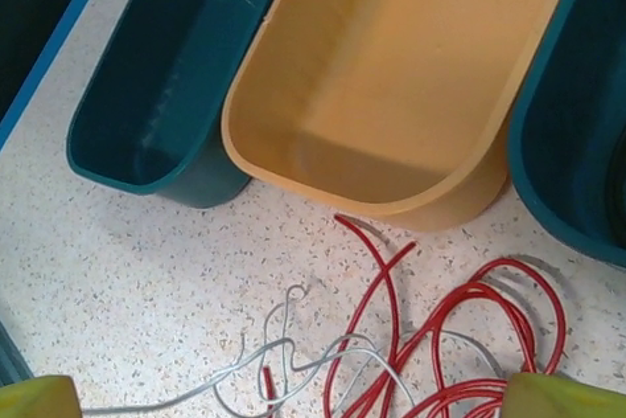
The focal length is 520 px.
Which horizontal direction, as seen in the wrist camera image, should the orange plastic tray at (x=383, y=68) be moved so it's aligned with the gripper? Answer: left
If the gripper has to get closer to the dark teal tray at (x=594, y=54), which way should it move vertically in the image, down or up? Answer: up
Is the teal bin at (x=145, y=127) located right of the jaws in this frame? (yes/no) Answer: no
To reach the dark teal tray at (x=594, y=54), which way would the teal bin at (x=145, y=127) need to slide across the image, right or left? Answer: right
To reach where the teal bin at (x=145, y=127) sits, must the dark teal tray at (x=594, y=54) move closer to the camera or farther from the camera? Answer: farther
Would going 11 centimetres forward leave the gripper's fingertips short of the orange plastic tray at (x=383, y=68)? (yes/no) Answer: yes
